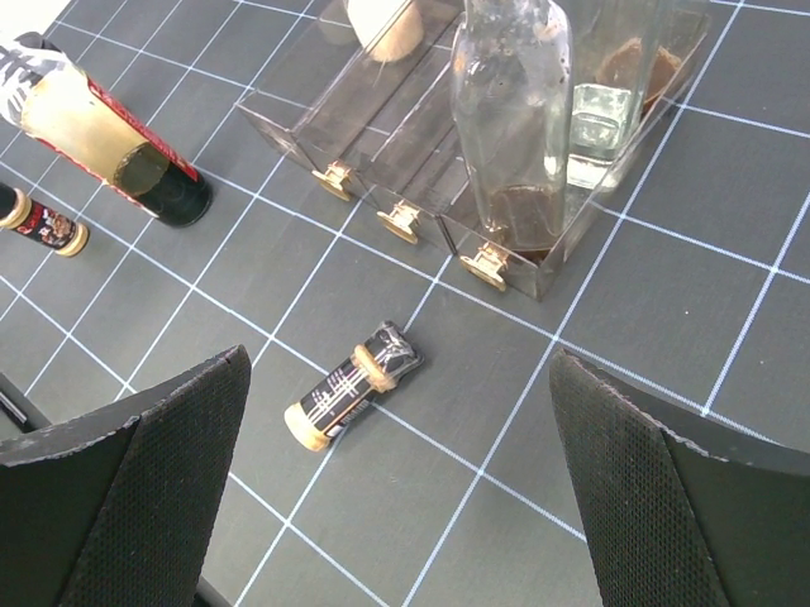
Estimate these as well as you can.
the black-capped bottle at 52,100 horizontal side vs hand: Left
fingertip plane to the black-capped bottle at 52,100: 0.260m
